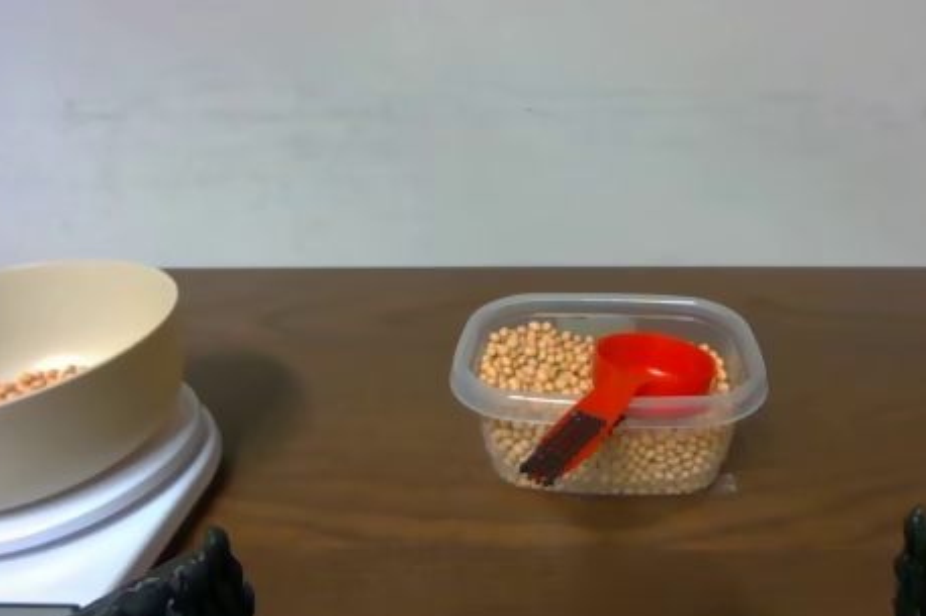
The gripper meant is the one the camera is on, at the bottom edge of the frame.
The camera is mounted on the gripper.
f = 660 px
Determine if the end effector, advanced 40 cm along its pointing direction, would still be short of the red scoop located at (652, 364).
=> No
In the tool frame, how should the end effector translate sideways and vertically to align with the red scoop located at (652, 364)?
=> 4.8 cm right, 7.4 cm down
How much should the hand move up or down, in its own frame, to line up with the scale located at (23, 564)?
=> 13.2 cm down
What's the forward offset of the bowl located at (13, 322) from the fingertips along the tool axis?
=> 26.7 cm
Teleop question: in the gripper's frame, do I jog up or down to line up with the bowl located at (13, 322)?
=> Down
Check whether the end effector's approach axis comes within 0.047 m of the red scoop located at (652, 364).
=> No
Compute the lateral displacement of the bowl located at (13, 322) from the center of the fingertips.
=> 30.8 cm left
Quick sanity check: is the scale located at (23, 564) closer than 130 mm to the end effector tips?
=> No
